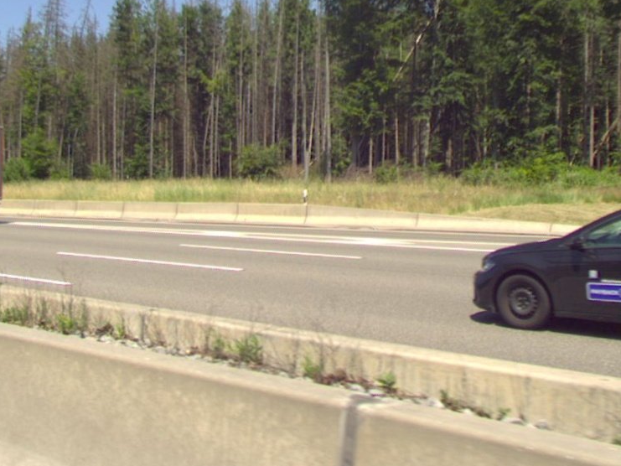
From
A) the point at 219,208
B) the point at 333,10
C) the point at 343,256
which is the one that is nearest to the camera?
the point at 343,256

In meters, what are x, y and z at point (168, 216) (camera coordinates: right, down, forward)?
(-6.41, -0.73, 37.46)

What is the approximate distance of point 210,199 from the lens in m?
42.9

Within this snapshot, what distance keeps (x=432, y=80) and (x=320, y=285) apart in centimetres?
5769

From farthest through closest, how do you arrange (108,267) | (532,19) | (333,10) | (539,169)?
(333,10) → (532,19) → (539,169) → (108,267)

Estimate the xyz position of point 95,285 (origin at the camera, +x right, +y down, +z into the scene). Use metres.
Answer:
(-3.45, 0.81, 13.35)

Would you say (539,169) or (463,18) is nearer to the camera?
(539,169)

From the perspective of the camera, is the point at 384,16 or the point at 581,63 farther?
the point at 384,16

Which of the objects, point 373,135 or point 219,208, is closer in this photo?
point 219,208

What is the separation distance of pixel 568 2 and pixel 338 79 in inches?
967

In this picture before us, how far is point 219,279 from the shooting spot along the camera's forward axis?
46.9 feet

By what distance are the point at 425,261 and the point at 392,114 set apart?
54198mm

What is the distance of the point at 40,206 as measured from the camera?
42.9 m

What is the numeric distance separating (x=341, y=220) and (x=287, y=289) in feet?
64.6

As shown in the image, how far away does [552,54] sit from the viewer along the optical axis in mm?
59159

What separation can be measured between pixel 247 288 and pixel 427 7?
61.7 metres

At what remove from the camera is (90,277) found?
1455cm

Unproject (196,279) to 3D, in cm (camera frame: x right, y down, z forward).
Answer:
(-196, 77, 1435)

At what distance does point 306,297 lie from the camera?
11.9 metres

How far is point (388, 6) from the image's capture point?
210 ft

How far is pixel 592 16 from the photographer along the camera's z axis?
192 feet

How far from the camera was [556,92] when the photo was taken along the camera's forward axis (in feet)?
217

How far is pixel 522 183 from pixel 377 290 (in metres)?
35.1
